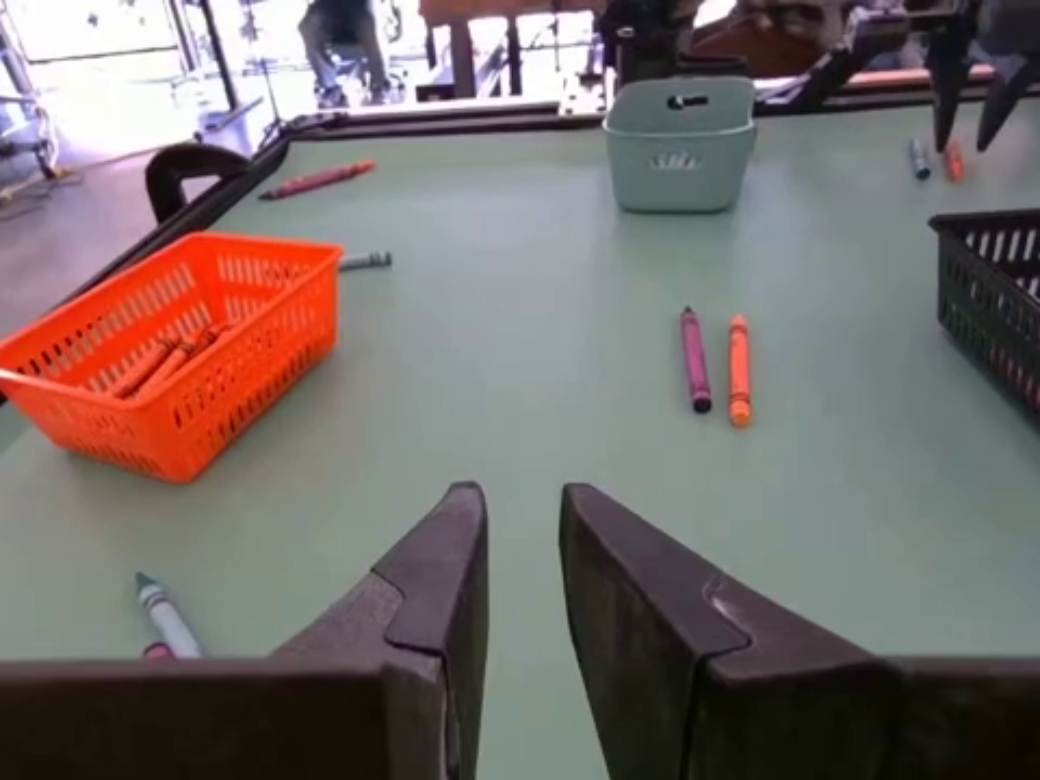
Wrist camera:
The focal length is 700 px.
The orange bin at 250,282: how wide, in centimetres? About 17.4 cm
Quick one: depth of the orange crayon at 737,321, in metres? About 0.388 m
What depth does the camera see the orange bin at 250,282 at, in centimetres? About 43.8 cm
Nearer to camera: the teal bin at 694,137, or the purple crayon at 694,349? The purple crayon
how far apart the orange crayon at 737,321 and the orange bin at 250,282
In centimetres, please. About 29.1 cm
